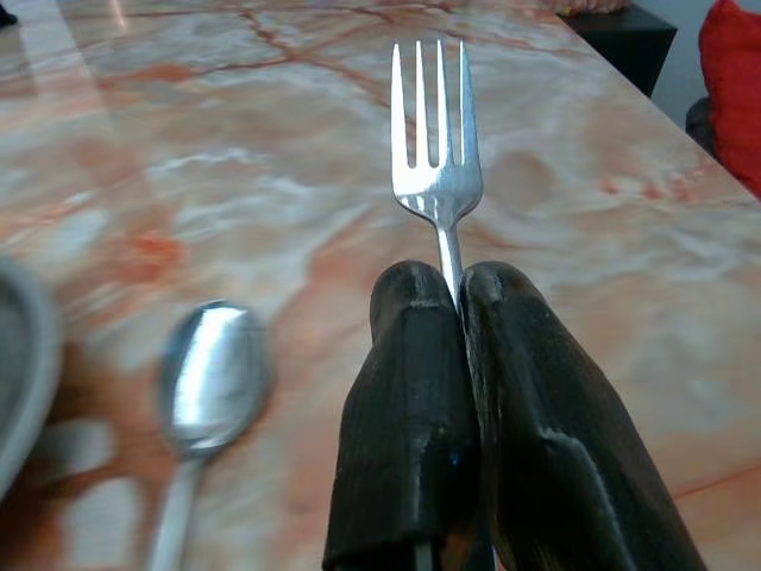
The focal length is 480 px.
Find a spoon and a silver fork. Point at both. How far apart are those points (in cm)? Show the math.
Spoon: pixel (212, 387), depth ≈ 15.6 cm
Silver fork: pixel (440, 193), depth ≈ 12.2 cm
Difference in the image plane ≈ 9.1 cm
Depth difference = 15.6 - 12.2 = 3.4 cm
Straight-line distance = sqrt(difference in the image plane^2 + depth difference^2) = sqrt(9.1^2 + 3.4^2) = 9.7 cm
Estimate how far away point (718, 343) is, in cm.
18.4
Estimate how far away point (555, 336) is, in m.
0.07
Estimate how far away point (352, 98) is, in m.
0.36
